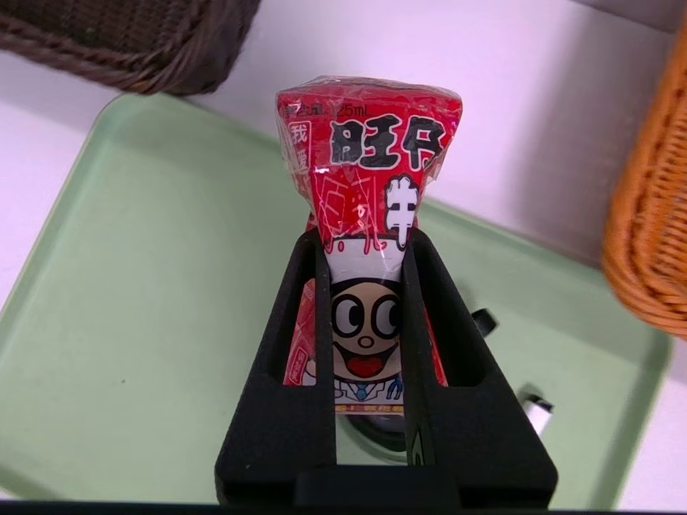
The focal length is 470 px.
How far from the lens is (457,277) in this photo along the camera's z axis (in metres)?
0.29

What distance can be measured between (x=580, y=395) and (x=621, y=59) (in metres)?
0.22

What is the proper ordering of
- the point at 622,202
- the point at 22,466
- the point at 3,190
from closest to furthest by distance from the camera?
1. the point at 622,202
2. the point at 22,466
3. the point at 3,190

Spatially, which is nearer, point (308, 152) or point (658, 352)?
point (308, 152)

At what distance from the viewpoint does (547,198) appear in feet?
0.99

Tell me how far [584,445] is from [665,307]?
0.12 meters

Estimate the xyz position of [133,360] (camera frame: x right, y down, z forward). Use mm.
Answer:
(-134, 65, 287)

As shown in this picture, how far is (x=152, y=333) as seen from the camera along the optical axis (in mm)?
290

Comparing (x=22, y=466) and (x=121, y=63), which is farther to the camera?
(x=22, y=466)

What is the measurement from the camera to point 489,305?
0.953 feet

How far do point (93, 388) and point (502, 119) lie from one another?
31.6 centimetres

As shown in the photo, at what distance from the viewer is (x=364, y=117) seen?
11.2 cm

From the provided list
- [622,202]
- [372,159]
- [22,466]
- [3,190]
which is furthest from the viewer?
[3,190]

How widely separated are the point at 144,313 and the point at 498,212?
23.5cm

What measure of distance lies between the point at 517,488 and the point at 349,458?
8.97 inches

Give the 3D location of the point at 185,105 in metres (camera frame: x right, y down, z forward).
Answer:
(-0.105, -0.101, 0.302)

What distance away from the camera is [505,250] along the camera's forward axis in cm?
29.4

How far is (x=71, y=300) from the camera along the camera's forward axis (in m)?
0.29

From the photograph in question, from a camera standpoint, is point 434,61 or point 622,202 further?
point 434,61

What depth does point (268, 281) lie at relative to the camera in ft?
0.96

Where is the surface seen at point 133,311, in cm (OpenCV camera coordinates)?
(-13.6, 3.5, 29.2)

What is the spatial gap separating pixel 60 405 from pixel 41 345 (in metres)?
0.04

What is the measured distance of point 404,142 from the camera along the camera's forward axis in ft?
0.37
